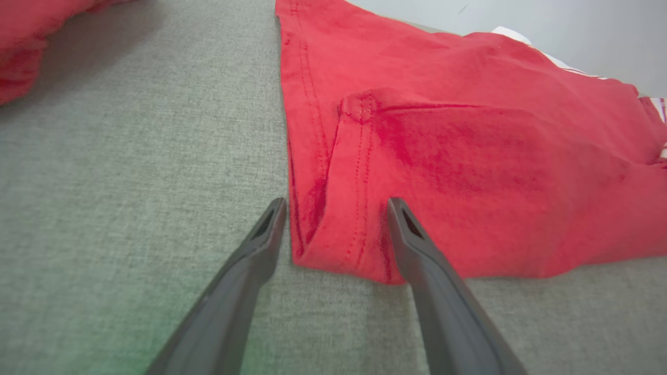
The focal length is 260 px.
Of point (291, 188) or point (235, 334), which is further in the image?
point (291, 188)

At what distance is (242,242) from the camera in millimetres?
81

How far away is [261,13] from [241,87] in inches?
3.96

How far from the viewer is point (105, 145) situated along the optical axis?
0.098 m

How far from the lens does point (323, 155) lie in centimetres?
11.5

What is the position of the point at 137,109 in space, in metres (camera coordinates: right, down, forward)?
(-0.086, -0.032, 0.111)

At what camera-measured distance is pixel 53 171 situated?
0.289ft

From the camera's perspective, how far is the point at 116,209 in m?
0.086

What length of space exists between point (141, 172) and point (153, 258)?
0.035 meters

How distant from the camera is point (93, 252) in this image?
7.8 centimetres

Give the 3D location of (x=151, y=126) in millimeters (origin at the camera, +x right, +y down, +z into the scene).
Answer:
(-76, -23, 107)

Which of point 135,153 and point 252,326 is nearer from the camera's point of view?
point 252,326

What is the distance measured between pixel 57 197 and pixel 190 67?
85 mm

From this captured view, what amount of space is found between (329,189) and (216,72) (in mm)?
92

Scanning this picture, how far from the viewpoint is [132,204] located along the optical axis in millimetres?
88

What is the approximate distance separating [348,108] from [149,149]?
9.1 centimetres

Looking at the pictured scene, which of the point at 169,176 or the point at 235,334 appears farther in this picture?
the point at 169,176

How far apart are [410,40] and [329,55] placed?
0.078 m

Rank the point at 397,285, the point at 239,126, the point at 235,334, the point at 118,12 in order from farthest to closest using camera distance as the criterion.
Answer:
the point at 118,12, the point at 239,126, the point at 397,285, the point at 235,334

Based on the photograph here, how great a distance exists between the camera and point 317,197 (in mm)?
104

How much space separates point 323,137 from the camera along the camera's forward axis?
0.121m

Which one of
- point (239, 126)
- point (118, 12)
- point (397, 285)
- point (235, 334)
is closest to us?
point (235, 334)

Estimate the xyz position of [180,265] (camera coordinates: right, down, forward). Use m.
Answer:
(-0.049, 0.027, 0.081)
